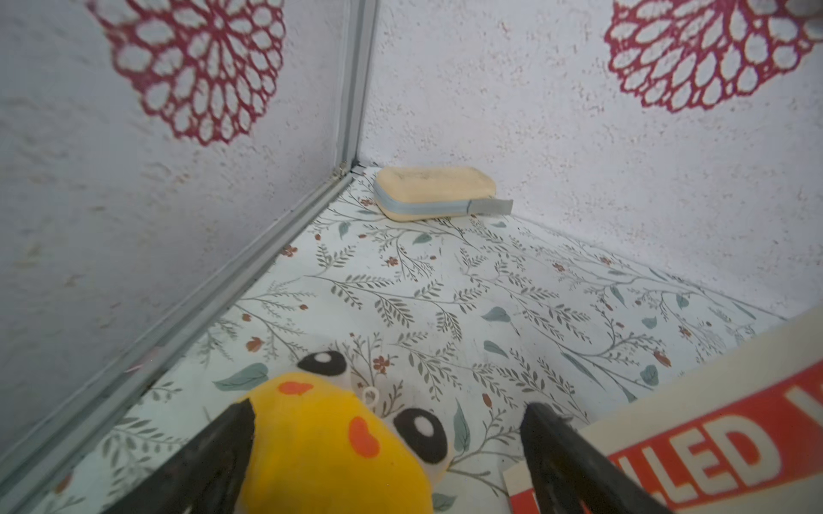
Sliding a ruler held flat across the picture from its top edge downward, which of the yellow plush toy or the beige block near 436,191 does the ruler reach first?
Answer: the beige block
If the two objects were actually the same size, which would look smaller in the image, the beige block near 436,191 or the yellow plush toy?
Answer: the beige block
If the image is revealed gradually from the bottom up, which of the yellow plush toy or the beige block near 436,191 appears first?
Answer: the yellow plush toy
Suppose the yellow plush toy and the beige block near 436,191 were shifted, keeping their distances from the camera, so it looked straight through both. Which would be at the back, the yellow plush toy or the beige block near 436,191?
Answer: the beige block
